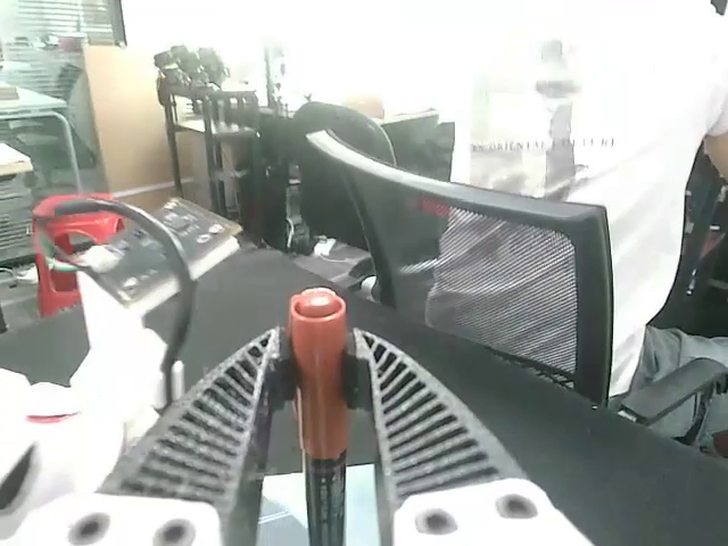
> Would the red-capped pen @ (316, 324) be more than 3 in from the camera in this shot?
yes
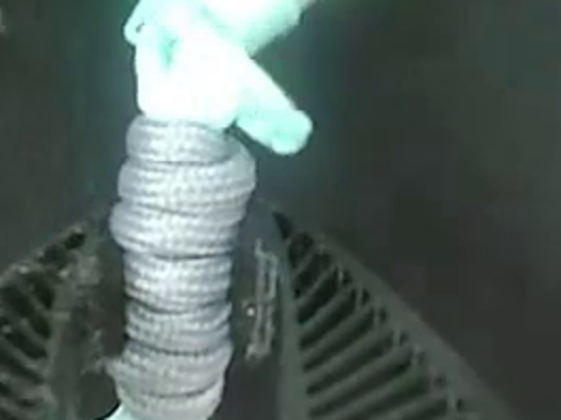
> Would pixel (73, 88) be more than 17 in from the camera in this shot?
no
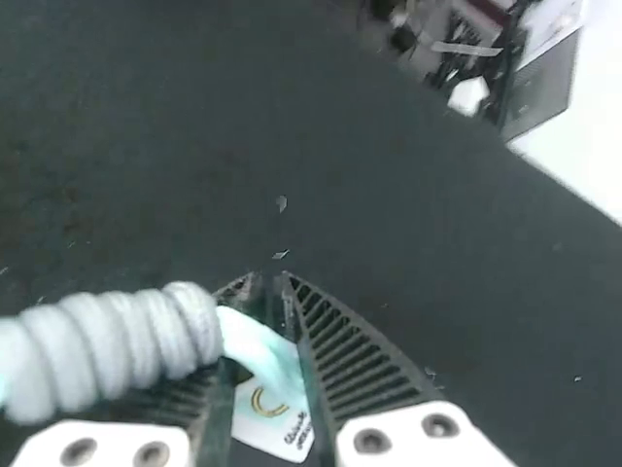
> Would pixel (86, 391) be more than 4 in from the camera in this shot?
no
